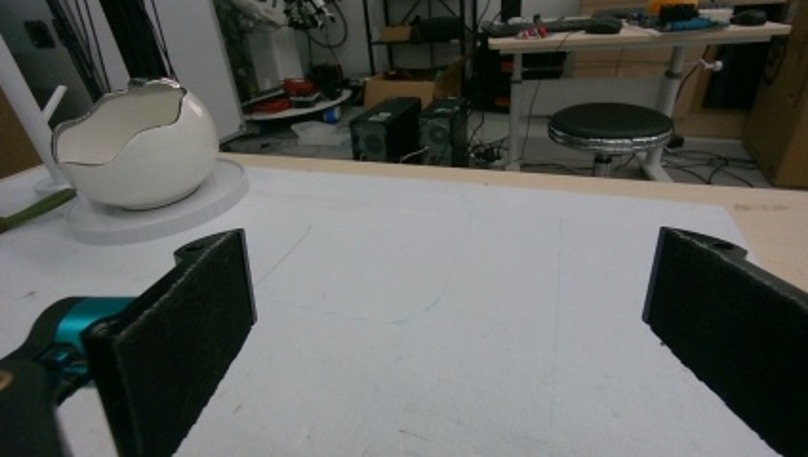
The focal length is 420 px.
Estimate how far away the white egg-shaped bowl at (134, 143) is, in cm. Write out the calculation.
True size ≈ 12.7 cm
Opposite edges: (70, 183), (208, 114)
Apparent size = √((208 − 70)² + (183 − 114)²) = 154 px
Distance = focal length × true size / apparent size = 420 × 12.7 / 154 = 34.6 cm
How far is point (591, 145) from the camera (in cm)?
107.4
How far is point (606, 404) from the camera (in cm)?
19.2
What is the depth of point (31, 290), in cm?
30.9
